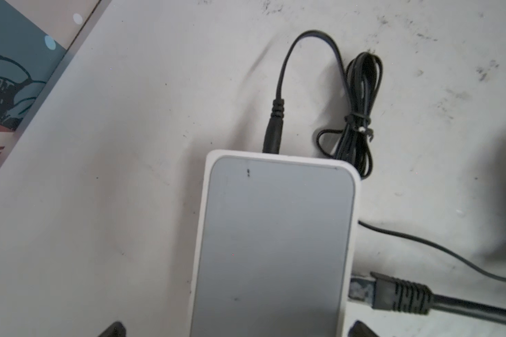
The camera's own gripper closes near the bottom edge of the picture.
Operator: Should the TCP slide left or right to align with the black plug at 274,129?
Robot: The answer is right.
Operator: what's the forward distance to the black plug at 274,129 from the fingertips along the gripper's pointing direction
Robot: Roughly 2.1 in.
